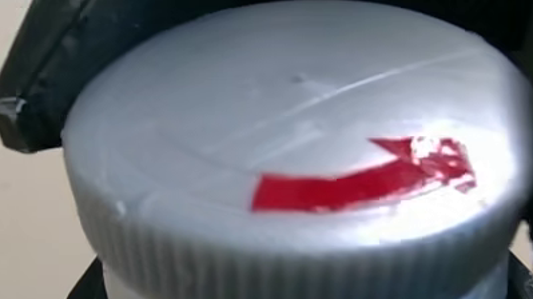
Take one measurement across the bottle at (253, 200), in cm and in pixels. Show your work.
Physical size ~ 5.3 cm
Edges: (76, 204), (528, 194)
Apparent size = sqrt((528 - 76)**2 + (204 - 194)**2) = 452 px
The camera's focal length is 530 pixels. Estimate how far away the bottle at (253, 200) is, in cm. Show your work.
Distance from the camera = focal length * physical size / apparent size = 530 * 5.3 / 452 = 6.2 cm
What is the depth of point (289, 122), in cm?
6.6
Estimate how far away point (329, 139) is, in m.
0.06
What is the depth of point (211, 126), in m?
0.07
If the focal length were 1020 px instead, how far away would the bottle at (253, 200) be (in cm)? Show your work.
Distance from the camera = focal length * physical size / apparent size = 1020 * 5.3 / 452 = 12.0 cm
